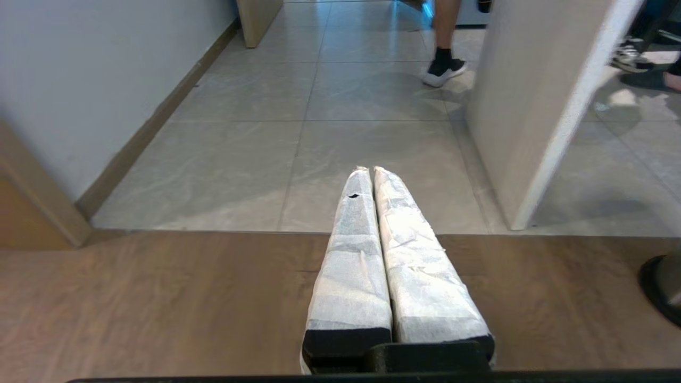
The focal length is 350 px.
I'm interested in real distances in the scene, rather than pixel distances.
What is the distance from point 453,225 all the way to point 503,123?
1.129ft

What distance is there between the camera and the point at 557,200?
1.068 metres

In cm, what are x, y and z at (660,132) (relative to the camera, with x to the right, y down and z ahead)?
(122.3, -24.7, 132.0)

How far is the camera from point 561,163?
1187 millimetres

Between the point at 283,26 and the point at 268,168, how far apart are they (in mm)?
1558

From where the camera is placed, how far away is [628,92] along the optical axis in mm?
1557

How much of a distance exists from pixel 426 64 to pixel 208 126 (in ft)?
3.815

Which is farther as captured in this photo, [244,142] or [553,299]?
[244,142]

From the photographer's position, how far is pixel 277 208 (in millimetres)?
1075

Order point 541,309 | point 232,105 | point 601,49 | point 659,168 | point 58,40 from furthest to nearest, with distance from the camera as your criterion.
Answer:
1. point 232,105
2. point 659,168
3. point 58,40
4. point 541,309
5. point 601,49

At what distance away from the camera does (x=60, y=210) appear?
91.5cm

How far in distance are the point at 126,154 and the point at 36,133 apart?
32.9cm

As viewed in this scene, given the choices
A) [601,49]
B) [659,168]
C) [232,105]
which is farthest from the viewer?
[232,105]

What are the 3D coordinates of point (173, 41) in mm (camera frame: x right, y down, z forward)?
(-746, -695, 1545)

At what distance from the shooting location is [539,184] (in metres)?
0.861

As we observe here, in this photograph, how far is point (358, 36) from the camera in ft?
7.149

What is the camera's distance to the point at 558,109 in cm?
74.1

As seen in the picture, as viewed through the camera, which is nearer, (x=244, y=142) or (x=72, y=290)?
(x=72, y=290)

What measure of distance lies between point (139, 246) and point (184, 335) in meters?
0.339

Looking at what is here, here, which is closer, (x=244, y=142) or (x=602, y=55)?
(x=602, y=55)

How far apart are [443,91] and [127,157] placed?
4.383ft

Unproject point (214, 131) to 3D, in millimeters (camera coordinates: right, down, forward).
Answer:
(-510, -265, 1407)

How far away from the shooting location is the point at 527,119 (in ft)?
2.896
